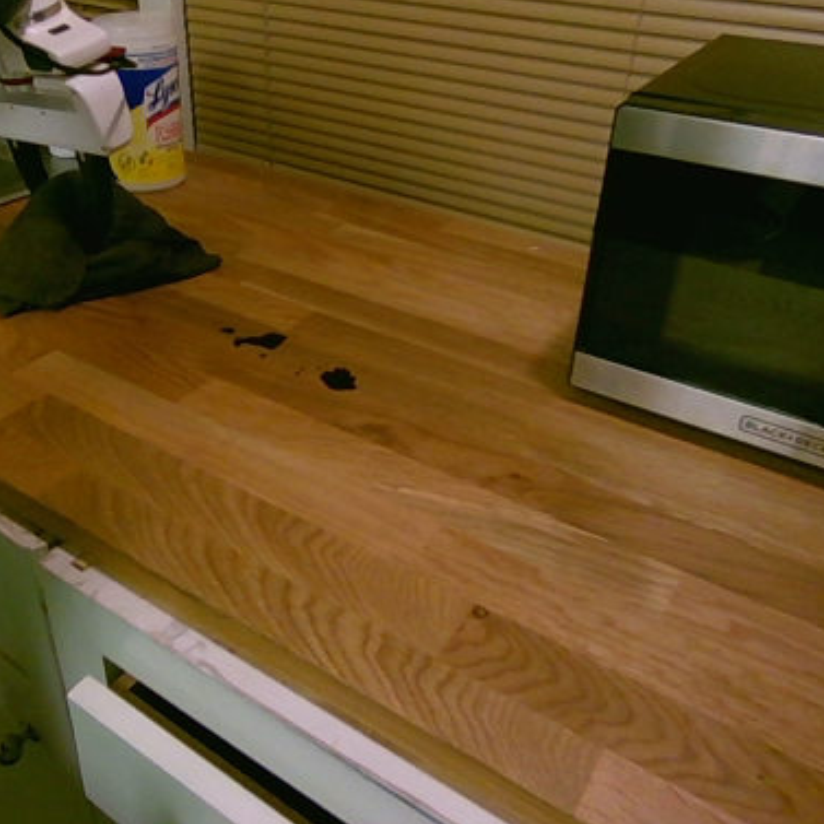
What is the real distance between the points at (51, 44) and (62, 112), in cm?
6.7
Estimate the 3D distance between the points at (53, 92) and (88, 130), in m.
0.048
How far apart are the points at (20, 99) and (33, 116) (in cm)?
2.1
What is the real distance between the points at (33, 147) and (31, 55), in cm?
14.8
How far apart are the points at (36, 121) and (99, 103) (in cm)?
9.3
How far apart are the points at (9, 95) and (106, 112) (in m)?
0.123
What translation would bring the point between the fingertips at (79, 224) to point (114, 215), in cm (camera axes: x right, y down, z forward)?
4.3, -0.4, -3.1
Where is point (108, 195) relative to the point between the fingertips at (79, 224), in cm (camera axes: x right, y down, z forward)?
4.1, -2.0, -5.1
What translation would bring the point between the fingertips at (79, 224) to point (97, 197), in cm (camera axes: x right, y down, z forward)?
3.3, -1.6, -6.2
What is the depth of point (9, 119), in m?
0.837
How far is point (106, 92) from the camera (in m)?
0.762
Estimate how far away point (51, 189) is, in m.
0.907
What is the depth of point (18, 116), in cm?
82.7
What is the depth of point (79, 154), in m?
0.815
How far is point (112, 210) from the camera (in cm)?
86.3
